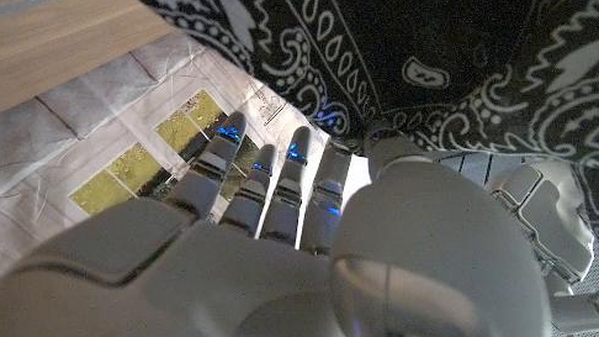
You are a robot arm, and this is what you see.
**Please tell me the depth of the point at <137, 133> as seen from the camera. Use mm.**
595

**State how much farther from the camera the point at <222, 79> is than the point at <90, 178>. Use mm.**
171

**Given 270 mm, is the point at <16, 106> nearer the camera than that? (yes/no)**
no

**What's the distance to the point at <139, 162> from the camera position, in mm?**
590

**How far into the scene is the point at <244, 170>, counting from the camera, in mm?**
685

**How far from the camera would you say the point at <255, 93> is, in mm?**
744

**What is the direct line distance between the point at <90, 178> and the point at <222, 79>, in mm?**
348

